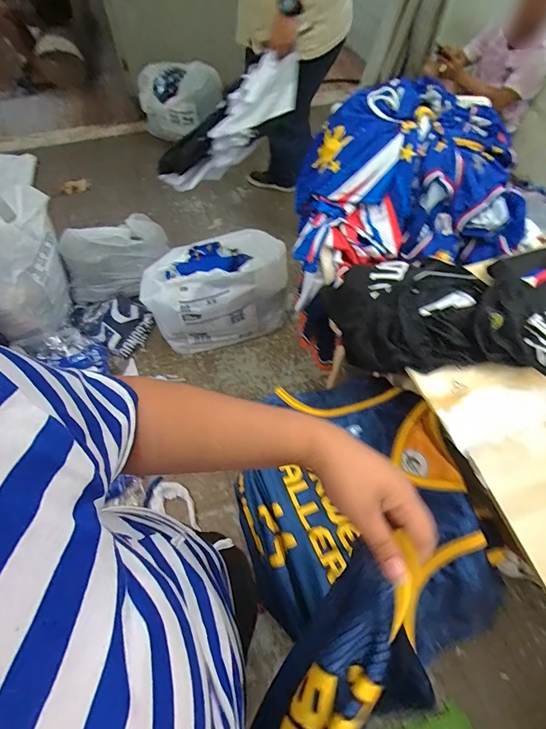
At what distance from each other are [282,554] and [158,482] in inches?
25.18

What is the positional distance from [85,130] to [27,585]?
9.372ft

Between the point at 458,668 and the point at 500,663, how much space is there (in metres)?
0.110

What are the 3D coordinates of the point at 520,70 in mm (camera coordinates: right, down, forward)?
(1159, -1376, 1769)

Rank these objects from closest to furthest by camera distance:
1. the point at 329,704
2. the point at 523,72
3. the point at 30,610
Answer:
1. the point at 30,610
2. the point at 329,704
3. the point at 523,72

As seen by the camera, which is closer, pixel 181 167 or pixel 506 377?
pixel 506 377

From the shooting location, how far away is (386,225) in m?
0.912

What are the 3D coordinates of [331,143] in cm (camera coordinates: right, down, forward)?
(14.2, -53.1, 91.0)

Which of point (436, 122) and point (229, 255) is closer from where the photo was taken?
point (436, 122)

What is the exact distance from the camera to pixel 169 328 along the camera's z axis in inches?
53.60

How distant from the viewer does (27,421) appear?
0.158m

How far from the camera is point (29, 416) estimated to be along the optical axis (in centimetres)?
16.1

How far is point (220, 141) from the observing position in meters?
1.238

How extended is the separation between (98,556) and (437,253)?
0.925 metres

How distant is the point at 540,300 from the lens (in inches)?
30.32

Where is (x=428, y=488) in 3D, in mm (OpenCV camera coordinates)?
(278, 222, 676)

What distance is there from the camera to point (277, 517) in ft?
2.398

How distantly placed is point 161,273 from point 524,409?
113.0 cm

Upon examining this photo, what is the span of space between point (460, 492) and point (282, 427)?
0.486 metres

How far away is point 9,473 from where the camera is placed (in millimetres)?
142

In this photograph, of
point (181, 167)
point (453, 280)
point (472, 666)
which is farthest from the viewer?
point (181, 167)

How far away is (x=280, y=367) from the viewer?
1.513 meters
